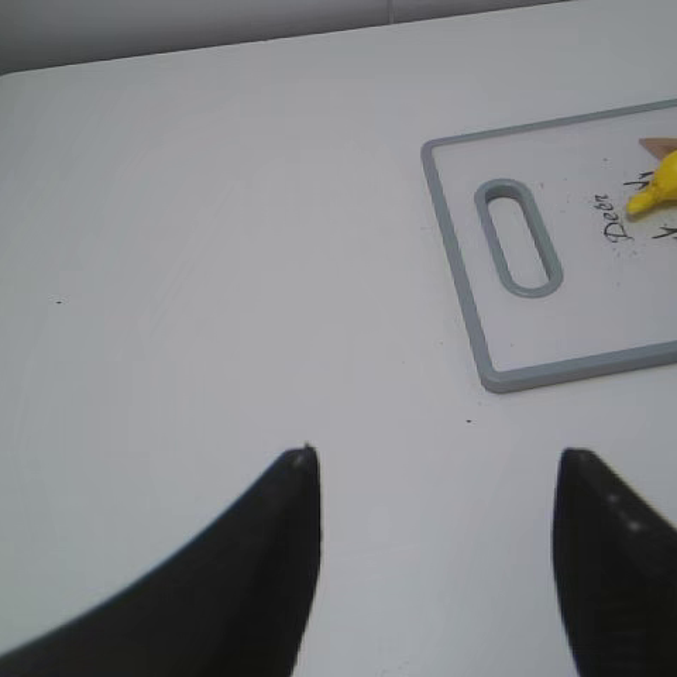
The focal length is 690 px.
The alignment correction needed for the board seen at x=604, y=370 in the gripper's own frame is 9.9 cm right and 9.3 cm down.
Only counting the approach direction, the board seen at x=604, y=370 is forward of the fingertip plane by 25.7 cm.
